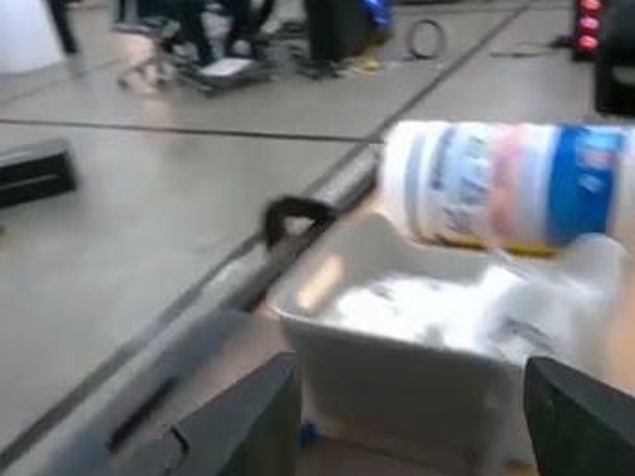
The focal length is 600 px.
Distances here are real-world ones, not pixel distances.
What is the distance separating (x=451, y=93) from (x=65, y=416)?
2.796 meters

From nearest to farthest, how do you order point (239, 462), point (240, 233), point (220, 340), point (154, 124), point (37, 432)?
point (239, 462) → point (220, 340) → point (37, 432) → point (240, 233) → point (154, 124)

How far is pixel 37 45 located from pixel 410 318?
5038mm

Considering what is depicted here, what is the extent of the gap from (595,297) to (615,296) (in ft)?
0.041

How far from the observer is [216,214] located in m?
2.694

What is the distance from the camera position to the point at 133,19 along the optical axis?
12.935ft

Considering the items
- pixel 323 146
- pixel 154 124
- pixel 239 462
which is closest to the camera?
pixel 239 462

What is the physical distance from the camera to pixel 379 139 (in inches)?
125.31

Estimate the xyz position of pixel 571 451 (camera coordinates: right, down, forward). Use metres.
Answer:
(0.037, 0.031, 0.083)

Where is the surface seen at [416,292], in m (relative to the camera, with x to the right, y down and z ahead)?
(0.062, 0.034, 0.369)

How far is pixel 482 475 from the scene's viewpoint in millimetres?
315

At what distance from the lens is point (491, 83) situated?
363.3cm

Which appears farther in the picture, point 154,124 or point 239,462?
point 154,124

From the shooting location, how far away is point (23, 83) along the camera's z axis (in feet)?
16.363

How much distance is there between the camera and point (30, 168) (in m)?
3.195

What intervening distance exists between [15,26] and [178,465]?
17.150ft

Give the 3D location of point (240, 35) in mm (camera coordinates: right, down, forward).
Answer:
(-497, -1334, 4096)

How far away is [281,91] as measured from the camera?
4.269m

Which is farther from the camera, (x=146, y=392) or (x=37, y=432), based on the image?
(x=37, y=432)

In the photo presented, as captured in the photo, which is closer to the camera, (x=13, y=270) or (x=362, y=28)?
(x=13, y=270)

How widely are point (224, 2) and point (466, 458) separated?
402.6 cm

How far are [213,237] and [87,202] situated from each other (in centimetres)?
91.1

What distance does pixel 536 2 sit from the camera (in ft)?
16.689
